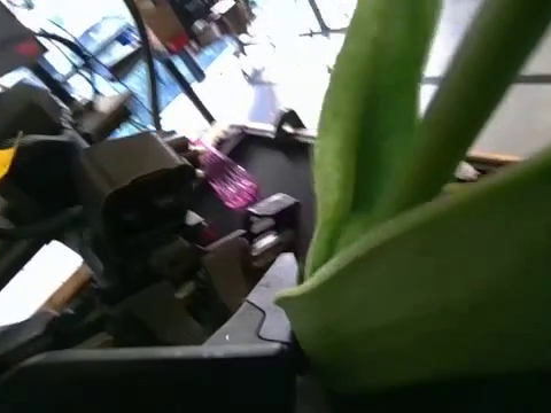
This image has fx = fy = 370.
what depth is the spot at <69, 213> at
0.22 m

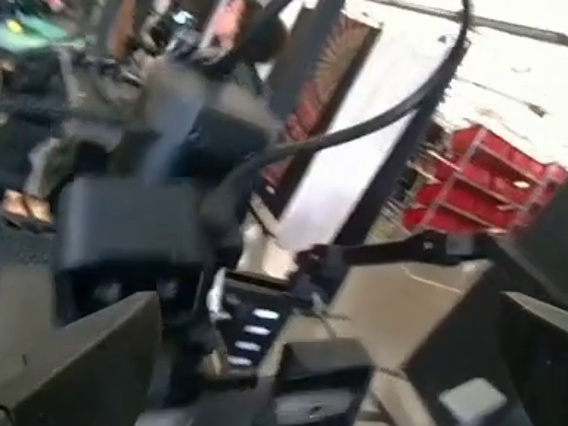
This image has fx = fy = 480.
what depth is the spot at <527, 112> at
4.11 m

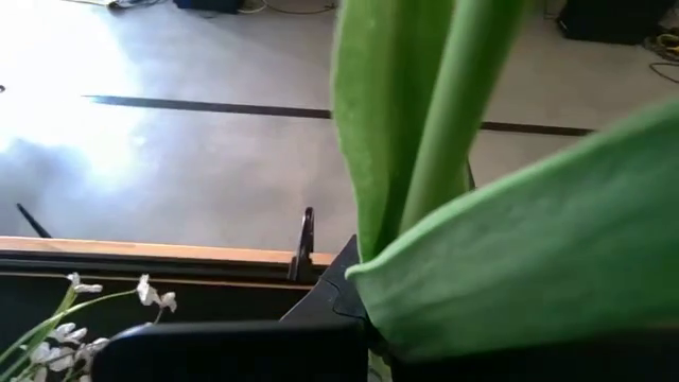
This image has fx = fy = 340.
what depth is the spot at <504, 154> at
1.87 m

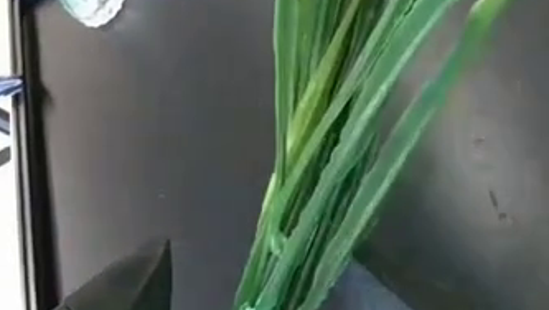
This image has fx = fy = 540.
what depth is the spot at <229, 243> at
0.43 m

